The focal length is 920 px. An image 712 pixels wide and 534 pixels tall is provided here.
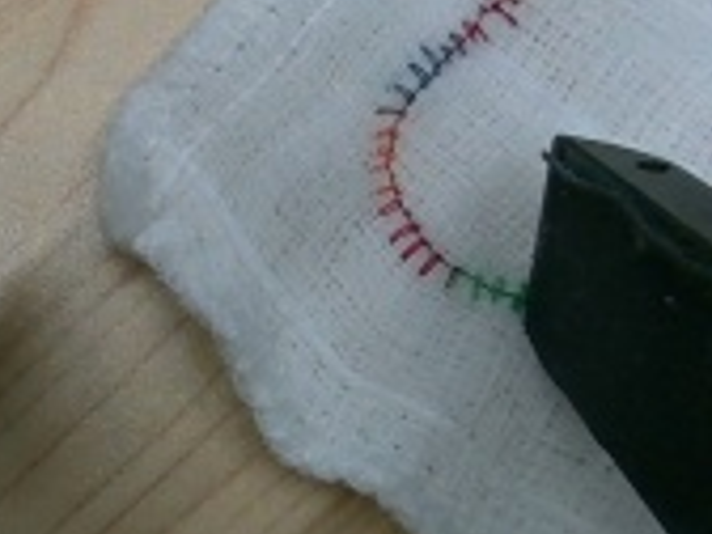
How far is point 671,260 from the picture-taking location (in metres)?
0.08

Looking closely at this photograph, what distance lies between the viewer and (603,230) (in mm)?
87

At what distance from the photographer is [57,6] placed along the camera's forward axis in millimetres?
119

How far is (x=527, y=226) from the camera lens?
0.331ft

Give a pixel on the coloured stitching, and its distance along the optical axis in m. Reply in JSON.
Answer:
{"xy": [434, 65], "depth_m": 0.106}

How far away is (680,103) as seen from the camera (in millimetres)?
110

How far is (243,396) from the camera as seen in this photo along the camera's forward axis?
0.09 m

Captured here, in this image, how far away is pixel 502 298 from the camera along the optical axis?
0.10 meters

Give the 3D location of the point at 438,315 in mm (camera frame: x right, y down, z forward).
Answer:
(8, 5, 96)

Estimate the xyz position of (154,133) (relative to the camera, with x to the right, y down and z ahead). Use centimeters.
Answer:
(-2.2, -1.5, 9.8)

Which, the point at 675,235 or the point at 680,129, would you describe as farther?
the point at 680,129

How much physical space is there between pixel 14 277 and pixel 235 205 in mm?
30

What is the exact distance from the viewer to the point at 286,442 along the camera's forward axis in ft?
0.29

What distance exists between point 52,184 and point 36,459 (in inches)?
1.33

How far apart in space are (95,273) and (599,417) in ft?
0.18

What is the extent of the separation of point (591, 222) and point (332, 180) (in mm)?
26
